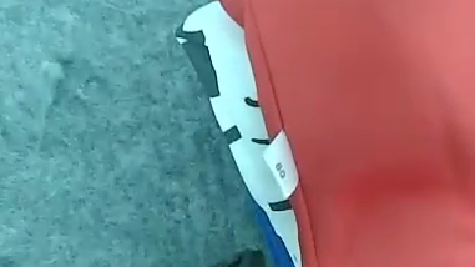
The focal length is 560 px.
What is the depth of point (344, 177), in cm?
17.7
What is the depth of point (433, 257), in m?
0.180
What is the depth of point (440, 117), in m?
0.183
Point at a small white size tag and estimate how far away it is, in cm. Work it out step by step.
Position in the image: (277, 156)
Opposite edges: (273, 142), (291, 195)
Apparent size = sqrt((291 - 273)^2 + (195 - 142)^2) = 56 px
Actual size: about 1.7 cm
Depth = focal length * actual size / apparent size = 560 * 1.7 / 56 = 17.0 cm
